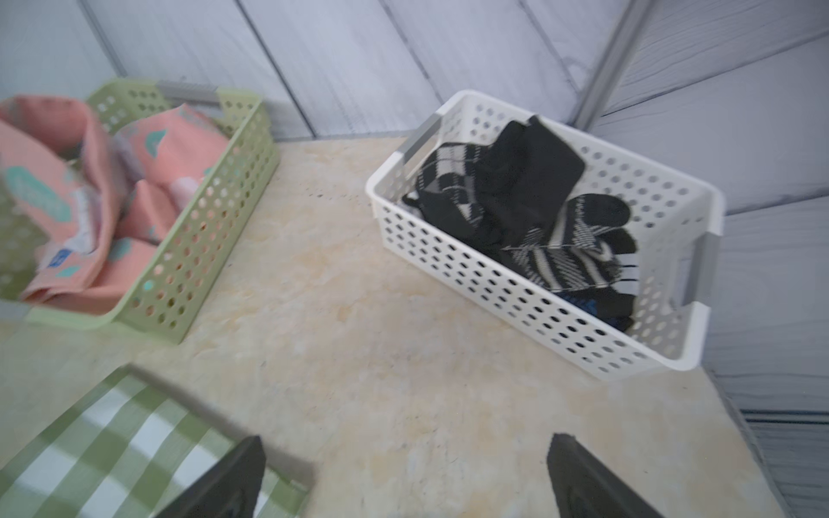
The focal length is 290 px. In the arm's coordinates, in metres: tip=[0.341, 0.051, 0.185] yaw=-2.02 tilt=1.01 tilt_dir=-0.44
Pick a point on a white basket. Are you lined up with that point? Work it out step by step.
White basket: at (494, 286)
Spot straight below the gripper: (412, 456)
Error right in the image ≈ 0.075 m
Error up in the image ≈ 0.127 m
Image right, in the arm's axes = (cos(yaw), sin(yaw)) = (cos(-2.02), sin(-2.02)) = (-0.434, -0.901)
Image up, in the arm's axes = (-sin(yaw), cos(yaw)) = (0.901, -0.434)
Move = error right × image right + error up × image up = 0.075 × (-0.434, -0.901) + 0.127 × (0.901, -0.434) = (0.082, -0.123) m
New position = tip + move = (0.341, 0.051) + (0.082, -0.123) = (0.423, -0.072) m
Length of the move = √(0.082² + (-0.123)²) = 0.148 m
Lined up (within 0.02 m)? 0.148 ≥ 0.02, so no
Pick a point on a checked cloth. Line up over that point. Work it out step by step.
Checked cloth: at (111, 425)
Spot straight below the gripper: (412, 456)
Error right in the image ≈ -0.244 m
Error up in the image ≈ 0.017 m
Image right, in the arm's axes = (cos(yaw), sin(yaw)) = (cos(-2.02), sin(-2.02)) = (-0.434, -0.901)
Image up, in the arm's axes = (-sin(yaw), cos(yaw)) = (0.901, -0.434)
Move = error right × image right + error up × image up = -0.244 × (-0.434, -0.901) + 0.017 × (0.901, -0.434) = (0.121, 0.212) m
New position = tip + move = (0.341, 0.051) + (0.121, 0.212) = (0.462, 0.263) m
Length of the move = √(0.121² + 0.212²) = 0.244 m
Lined up to begin with (within 0.02 m)? 0.244 ≥ 0.02, so no
